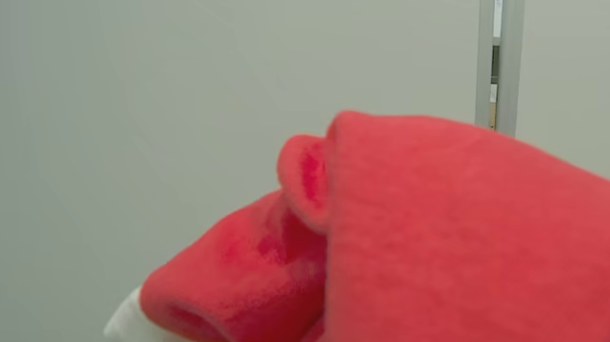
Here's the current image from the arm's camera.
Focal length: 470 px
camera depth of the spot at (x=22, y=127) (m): 0.692
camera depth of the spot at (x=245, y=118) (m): 0.734
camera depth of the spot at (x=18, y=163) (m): 0.698
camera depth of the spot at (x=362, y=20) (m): 0.738
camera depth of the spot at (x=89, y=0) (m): 0.678
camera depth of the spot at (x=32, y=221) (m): 0.712
